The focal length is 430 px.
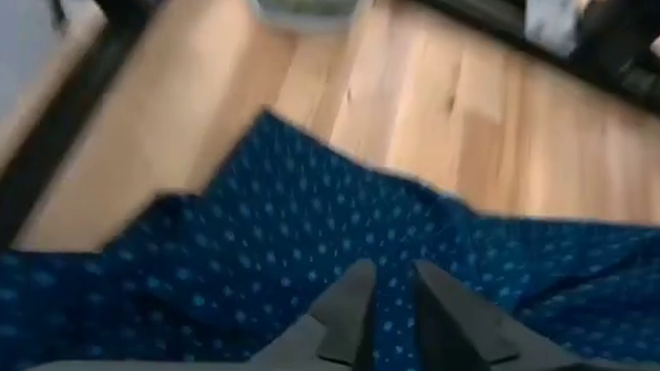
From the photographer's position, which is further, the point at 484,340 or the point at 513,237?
the point at 513,237

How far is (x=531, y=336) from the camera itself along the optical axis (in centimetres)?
6.5

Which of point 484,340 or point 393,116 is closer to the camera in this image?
point 484,340

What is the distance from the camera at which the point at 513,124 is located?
36.8 centimetres

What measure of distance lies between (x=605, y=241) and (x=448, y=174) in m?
0.145

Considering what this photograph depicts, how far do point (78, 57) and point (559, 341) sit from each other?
375 mm

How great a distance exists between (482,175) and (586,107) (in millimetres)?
159

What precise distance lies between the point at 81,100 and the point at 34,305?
0.129 metres

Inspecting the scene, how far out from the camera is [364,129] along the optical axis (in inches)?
12.84

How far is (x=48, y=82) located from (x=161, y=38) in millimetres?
81

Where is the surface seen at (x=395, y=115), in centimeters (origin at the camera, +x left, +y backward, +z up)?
(-5.3, -33.9, 5.6)

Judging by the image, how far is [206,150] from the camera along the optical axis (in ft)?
0.942

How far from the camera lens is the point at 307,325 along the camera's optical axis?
0.069 metres

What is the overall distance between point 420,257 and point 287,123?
0.131 metres

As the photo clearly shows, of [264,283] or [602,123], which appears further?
[602,123]

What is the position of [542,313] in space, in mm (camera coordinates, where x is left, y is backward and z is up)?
(-155, -296, -94)

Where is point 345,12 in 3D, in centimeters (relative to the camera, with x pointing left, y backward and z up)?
(-1.3, -33.8, 13.4)

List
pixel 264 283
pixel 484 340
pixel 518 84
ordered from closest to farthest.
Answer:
pixel 484 340 → pixel 264 283 → pixel 518 84

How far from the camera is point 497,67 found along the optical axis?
0.391 metres

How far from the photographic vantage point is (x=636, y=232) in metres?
0.344

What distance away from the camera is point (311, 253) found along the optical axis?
267mm

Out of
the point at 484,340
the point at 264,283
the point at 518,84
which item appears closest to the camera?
the point at 484,340

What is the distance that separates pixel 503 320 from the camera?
7.0cm
